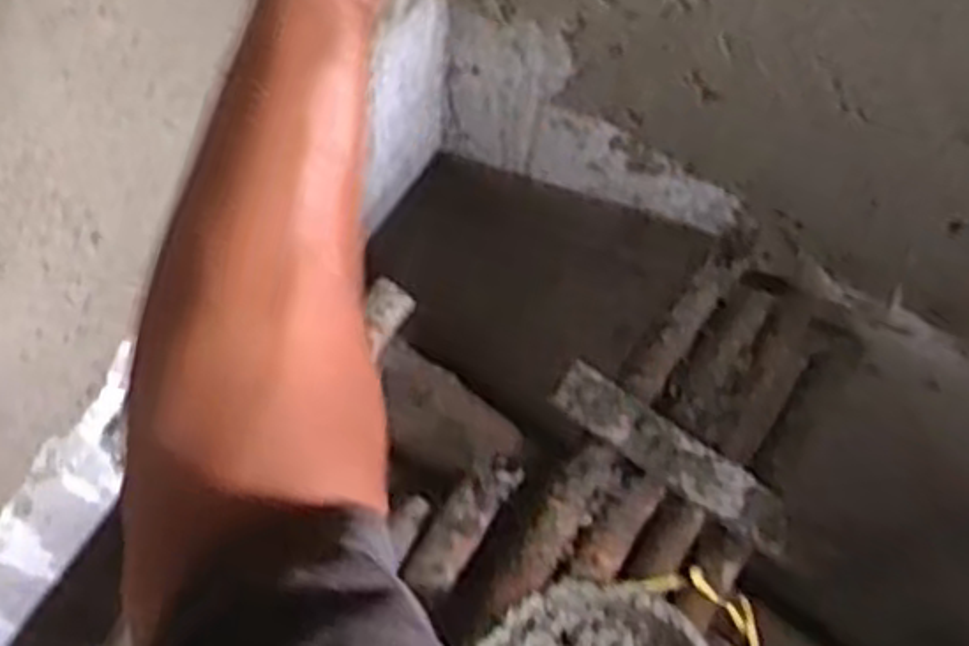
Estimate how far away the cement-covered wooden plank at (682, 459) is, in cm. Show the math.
Endpoints: (560, 381), (786, 530)
True size ≈ 31.0 cm
Size in pixels = sqrt((786 - 560)^2 + (530 - 381)^2) = 271 px
Focal length ≈ 1150 px
Depth = focal length * true size / size in pixels = 1150 * 31.0 / 271 = 131.5 cm
